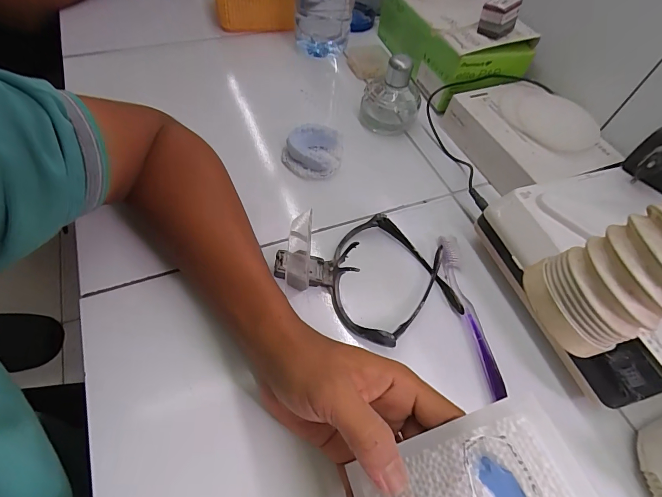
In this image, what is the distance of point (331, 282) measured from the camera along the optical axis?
348mm

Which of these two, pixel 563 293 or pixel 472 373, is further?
pixel 472 373

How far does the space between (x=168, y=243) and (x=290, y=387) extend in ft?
0.631

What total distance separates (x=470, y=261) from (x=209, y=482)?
306 mm

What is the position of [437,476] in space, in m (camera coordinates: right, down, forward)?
(0.059, 0.128, 0.207)

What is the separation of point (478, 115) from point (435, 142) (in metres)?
0.067

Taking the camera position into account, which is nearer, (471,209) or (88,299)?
(88,299)

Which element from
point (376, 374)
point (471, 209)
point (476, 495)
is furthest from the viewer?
point (471, 209)

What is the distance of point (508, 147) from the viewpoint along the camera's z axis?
43.8 centimetres

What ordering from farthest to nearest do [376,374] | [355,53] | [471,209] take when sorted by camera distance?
[355,53] > [471,209] > [376,374]

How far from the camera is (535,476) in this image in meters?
0.191

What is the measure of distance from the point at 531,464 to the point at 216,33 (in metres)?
0.690

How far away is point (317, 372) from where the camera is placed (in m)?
0.218

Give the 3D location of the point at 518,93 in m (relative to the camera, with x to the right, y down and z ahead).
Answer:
(0.234, -0.194, 0.478)

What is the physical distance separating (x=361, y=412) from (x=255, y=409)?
0.116 m

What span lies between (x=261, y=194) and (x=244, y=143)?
0.233m

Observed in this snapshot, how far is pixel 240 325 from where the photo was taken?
276 millimetres

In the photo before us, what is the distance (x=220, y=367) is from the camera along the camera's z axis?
297mm

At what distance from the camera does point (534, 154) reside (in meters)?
0.430

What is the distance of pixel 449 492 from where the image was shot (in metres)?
0.201

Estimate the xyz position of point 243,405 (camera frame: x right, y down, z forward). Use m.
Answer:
(-0.070, 0.124, 0.286)

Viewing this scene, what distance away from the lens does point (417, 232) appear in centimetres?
42.8

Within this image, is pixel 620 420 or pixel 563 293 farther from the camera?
pixel 620 420
